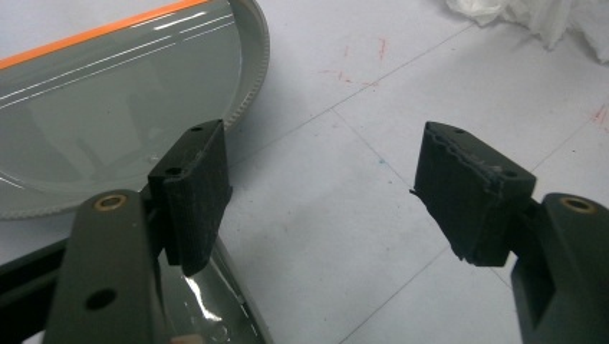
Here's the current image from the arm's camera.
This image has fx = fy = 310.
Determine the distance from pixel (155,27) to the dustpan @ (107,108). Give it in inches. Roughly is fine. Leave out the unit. 3
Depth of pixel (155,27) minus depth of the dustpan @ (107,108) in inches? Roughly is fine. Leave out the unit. 1
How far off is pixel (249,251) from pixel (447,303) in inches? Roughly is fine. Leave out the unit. 3
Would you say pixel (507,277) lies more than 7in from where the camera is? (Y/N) N
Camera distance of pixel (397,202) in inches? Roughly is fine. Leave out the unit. 6
